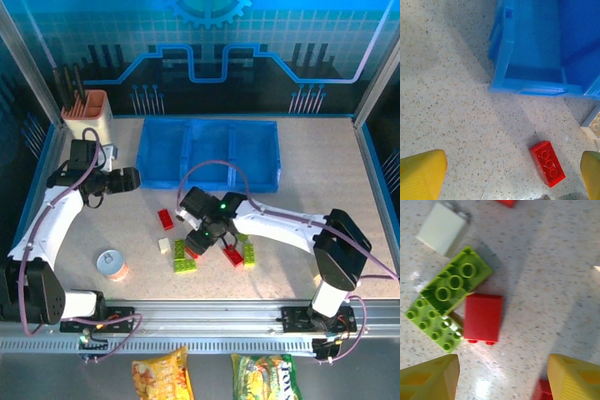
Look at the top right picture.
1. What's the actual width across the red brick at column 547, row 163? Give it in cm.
~3.5 cm.
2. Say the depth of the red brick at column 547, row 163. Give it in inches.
~10.0 in.
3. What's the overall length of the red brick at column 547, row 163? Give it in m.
~0.067 m.
